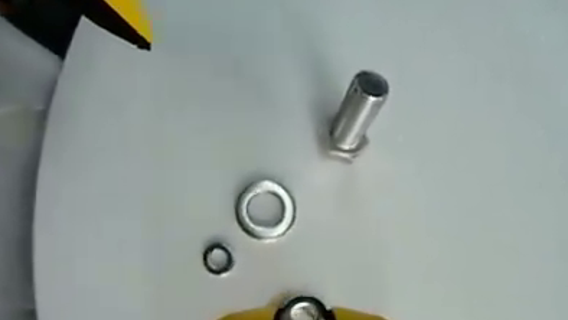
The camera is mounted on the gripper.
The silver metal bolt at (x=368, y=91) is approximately 19mm in width.
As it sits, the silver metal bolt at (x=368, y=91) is 65mm tall.
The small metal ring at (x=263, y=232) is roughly 34mm across.
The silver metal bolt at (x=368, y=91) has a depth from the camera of 135mm.
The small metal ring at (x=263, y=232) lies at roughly 172mm from the camera.
